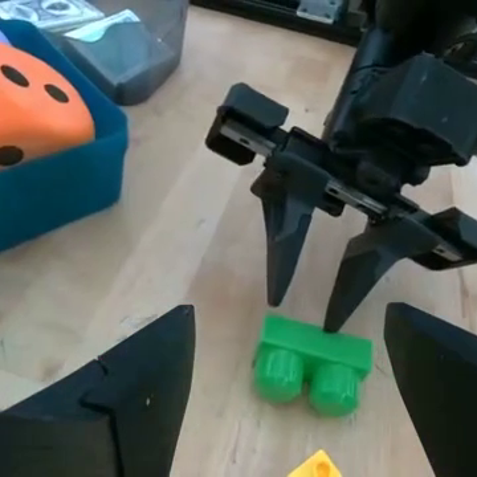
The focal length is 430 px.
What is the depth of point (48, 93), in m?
0.265
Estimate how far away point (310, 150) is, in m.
0.240
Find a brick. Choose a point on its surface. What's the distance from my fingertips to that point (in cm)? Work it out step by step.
Where the fingertips would meet: at (286, 317), depth ~ 11.0 cm
Brick: at (313, 365), depth ~ 23.8 cm
Ahead = object depth - fingertip depth = 23.8 - 11.0 = 12.8 cm
Right of the fingertips ~ 2.7 cm
Down from the fingertips ~ 4.9 cm
Straight-line distance = sqrt(ahead**2 + right**2 + down**2) = sqrt(12.8**2 + 2.7**2 + 4.9**2) = 14.0 cm
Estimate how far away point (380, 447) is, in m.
0.233
